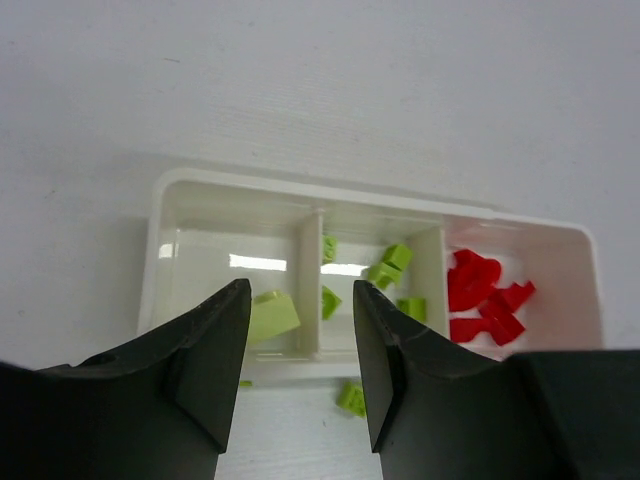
Let me know the depth of the single lime green brick at pixel column 273, row 315.
A) 0.214 metres
B) 0.417 metres
C) 0.110 metres
A
Is the gripper currently to the right of the single lime green brick at pixel column 273, row 315, so that it must move left?
A) Yes
B) No
A
